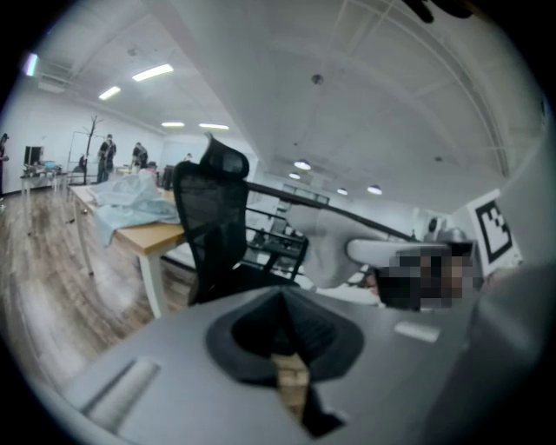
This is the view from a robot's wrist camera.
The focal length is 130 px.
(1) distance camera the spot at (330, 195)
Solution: 651.7cm.
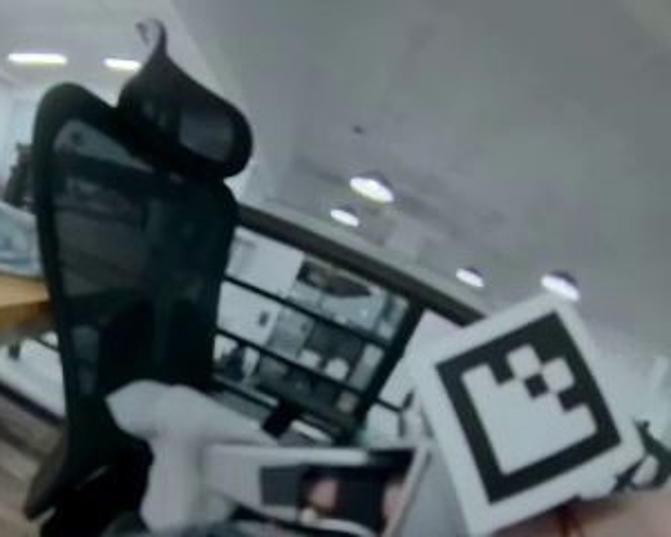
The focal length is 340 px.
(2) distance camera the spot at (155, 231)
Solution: 46.3cm.
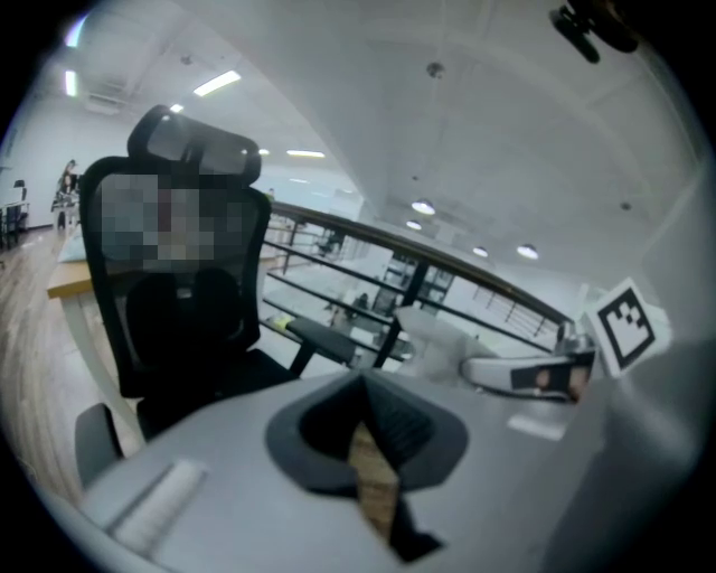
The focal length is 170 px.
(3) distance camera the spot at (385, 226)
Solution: 619.4cm.
